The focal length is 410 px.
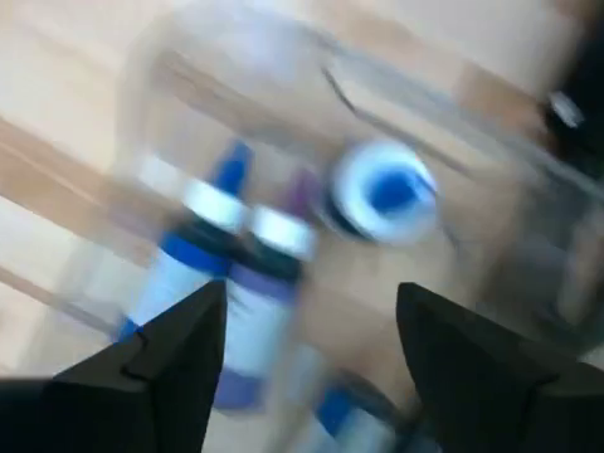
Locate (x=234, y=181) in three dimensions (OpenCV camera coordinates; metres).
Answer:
(-0.033, -0.021, 0.194)

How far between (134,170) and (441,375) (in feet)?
0.619

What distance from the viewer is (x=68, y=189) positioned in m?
0.215

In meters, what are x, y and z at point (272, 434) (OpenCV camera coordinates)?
(-0.017, 0.120, 0.233)

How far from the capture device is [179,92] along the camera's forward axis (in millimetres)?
215

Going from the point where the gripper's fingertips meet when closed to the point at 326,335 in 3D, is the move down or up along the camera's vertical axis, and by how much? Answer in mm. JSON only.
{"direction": "down", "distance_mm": 42}

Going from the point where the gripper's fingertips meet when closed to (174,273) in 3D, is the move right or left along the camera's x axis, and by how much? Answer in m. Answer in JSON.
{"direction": "left", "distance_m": 0.062}

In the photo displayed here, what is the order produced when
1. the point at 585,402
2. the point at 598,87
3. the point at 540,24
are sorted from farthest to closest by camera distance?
the point at 540,24
the point at 598,87
the point at 585,402

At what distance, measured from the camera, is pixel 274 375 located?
0.229 metres

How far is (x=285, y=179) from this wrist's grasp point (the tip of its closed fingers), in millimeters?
121

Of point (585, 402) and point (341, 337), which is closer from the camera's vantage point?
point (585, 402)

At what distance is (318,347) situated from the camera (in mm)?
230

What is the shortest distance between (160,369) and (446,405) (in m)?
0.057

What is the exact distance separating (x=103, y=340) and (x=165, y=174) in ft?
0.330

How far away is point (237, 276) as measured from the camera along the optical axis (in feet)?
0.626

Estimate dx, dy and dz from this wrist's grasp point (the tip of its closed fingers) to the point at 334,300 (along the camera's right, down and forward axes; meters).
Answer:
(0.014, 0.022, 0.119)

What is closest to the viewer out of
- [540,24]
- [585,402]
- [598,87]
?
[585,402]

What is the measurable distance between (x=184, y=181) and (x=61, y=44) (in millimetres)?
98

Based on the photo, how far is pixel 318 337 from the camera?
9.04 inches

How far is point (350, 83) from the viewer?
8.69 inches

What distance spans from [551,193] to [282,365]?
174mm

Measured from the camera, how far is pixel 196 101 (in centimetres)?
21.6

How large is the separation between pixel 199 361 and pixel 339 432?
6.93 inches

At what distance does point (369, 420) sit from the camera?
22.7 cm

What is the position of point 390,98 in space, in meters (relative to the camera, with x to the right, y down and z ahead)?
(0.047, -0.069, 0.223)

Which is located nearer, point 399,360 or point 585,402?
point 585,402
